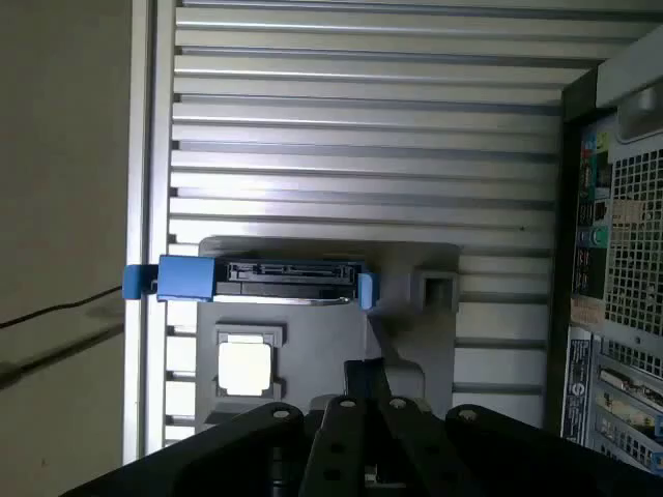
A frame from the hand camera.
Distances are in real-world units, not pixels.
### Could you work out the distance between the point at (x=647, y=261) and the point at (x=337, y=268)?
19.6 cm.

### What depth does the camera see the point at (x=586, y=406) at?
30.1 cm.

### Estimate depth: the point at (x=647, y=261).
24.6 cm.

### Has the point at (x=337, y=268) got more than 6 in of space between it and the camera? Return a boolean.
True

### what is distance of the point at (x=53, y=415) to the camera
119.7 cm.

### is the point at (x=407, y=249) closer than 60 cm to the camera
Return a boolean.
True

